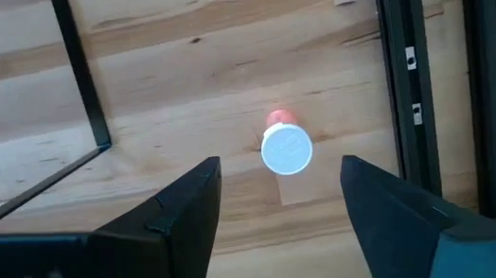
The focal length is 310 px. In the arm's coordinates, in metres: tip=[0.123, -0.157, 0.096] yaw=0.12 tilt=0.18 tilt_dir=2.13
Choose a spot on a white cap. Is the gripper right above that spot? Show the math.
White cap: pixel (287, 142)
Spot straight below the gripper: (284, 133)
Gap right in the image ≈ 0.002 m
Gap up in the image ≈ -0.004 m
Image right, in the arm's axes = (cos(yaw), sin(yaw)) = (cos(0.12), sin(0.12)) = (0.993, 0.120)
Image up, in the arm's axes = (-sin(yaw), cos(yaw)) = (-0.120, 0.993)
Move = gap right × image right + gap up × image up = 0.002 × (0.993, 0.120) + (-0.004) × (-0.120, 0.993) = (0.002, -0.004) m
New position = tip + move = (0.123, -0.157) + (0.002, -0.004) = (0.125, -0.161) m
Length of the move = √(0.002² + (-0.004)²) = 0.004 m
Lined up (within 0.02 m)? 0.004 < 0.02, so yes
